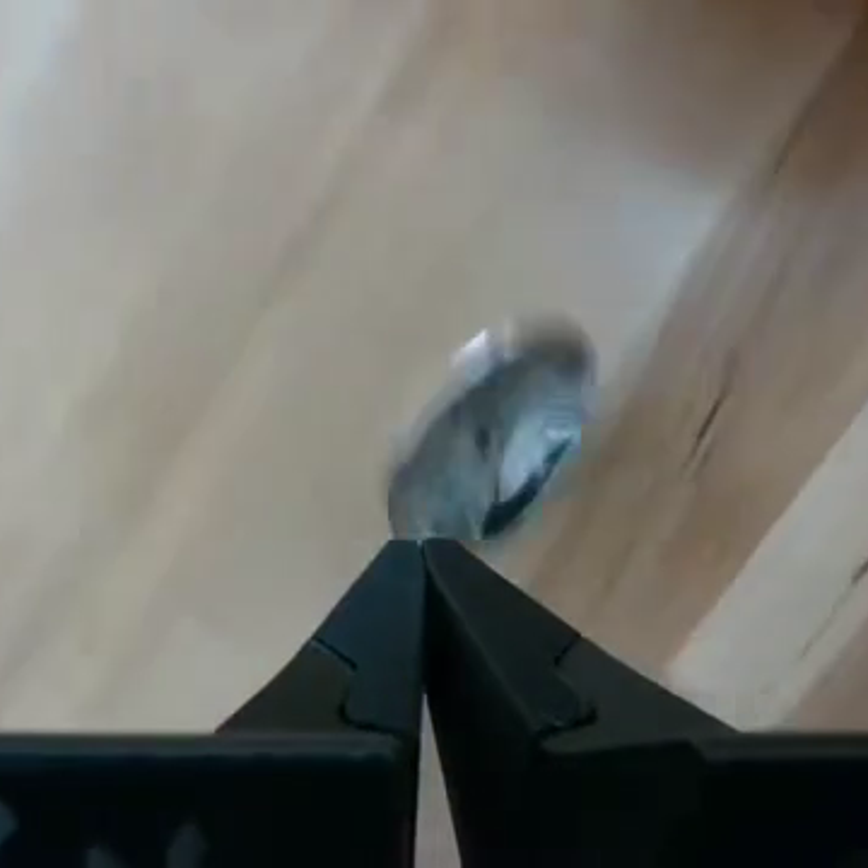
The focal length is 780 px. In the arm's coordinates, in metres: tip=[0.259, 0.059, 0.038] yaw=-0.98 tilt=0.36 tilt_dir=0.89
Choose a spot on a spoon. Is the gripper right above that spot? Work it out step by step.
Spoon: pixel (495, 440)
Going straight down, the gripper lands at: (433, 533)
Gap right in the image ≈ 0.013 m
Gap up in the image ≈ 0.019 m
Image right, in the arm's axes = (cos(yaw), sin(yaw)) = (cos(-0.98), sin(-0.98)) = (0.557, -0.830)
Image up, in the arm's axes = (-sin(yaw), cos(yaw)) = (0.830, 0.557)
Move = gap right × image right + gap up × image up = 0.013 × (0.557, -0.830) + 0.019 × (0.830, 0.557) = (0.023, 0.000) m
Goal = tip + move = (0.259, 0.059) + (0.023, 0.000) = (0.282, 0.059) m
Distance to move = √(0.023² + 0.000²) = 0.023 m
Lined up (within 0.02 m)? 0.023 ≥ 0.02, so no
